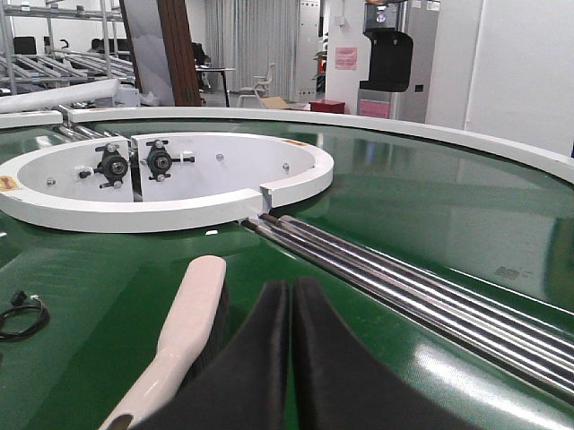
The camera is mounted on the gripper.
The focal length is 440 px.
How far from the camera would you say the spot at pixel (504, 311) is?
46.8 cm.
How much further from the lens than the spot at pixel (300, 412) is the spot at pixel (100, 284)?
40.4 cm.
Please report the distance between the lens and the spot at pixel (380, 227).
68.7 cm.
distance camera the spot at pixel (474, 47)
333.7 cm.
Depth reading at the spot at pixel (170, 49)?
199.1 cm.
